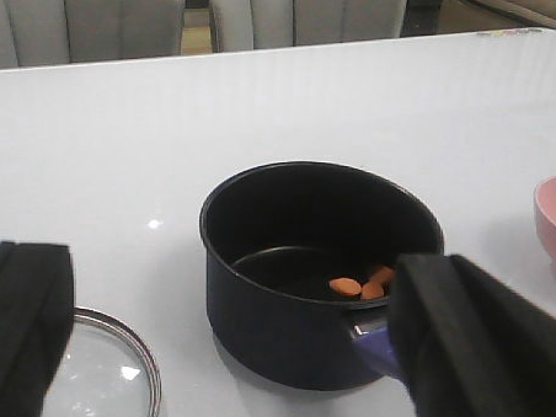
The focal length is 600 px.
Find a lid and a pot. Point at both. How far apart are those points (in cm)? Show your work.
Lid: at (101, 407), depth ~ 39.3 cm
Pot: at (287, 226), depth ~ 51.7 cm
Difference in the image plane ~ 16.5 cm
Depth difference = 51.7 - 39.3 = 12.4 cm
Distance = sqrt(difference in the image plane**2 + depth difference**2) = sqrt(16.5**2 + 12.4**2) = 20.6 cm
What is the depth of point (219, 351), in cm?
43.4
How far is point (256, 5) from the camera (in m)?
1.399
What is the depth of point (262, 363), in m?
0.407
